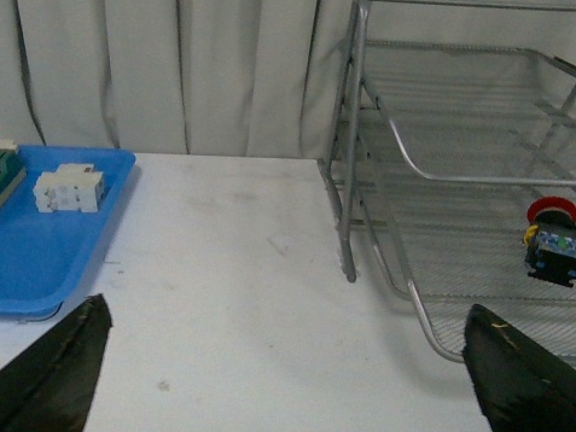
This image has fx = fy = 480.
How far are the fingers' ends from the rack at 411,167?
310 mm.
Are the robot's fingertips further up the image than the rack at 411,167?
No.
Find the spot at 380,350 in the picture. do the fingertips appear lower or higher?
Higher.
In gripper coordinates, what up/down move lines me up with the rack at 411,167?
Down by 98 mm.
